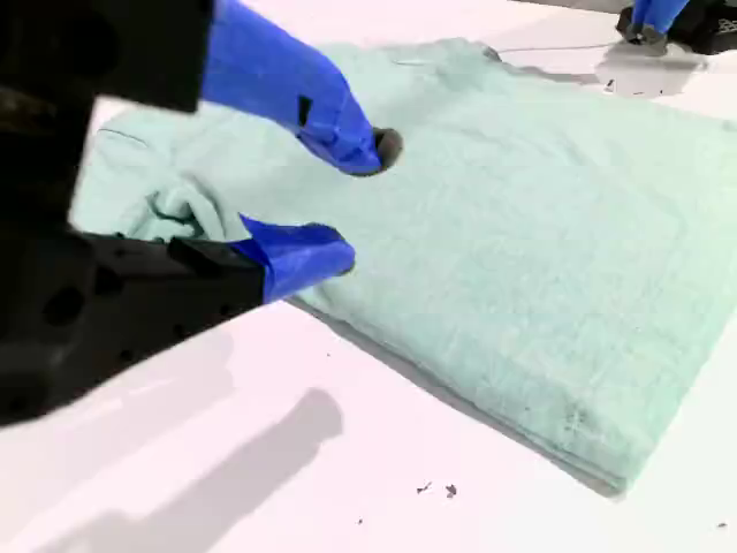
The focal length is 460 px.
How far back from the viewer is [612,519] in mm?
99

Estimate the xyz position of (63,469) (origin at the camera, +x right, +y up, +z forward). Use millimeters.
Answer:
(-78, -47, 113)

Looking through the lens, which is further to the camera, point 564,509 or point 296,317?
point 296,317

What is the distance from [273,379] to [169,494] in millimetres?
37

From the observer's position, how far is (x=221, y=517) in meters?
0.104

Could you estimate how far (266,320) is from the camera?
0.142m

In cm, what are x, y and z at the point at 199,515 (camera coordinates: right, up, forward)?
(-4.0, -5.4, 10.5)

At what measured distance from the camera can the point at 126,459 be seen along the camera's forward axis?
11.4cm

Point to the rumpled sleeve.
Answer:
[173, 207]

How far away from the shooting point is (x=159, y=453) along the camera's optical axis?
0.115 metres

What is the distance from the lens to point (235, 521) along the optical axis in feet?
0.341

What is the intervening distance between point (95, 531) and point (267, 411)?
0.152ft

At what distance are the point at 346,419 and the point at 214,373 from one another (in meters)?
0.041

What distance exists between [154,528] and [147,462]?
16 mm

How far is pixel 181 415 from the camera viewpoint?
0.121m

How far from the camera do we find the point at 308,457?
11.2 cm

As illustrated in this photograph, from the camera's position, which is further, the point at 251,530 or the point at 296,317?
the point at 296,317
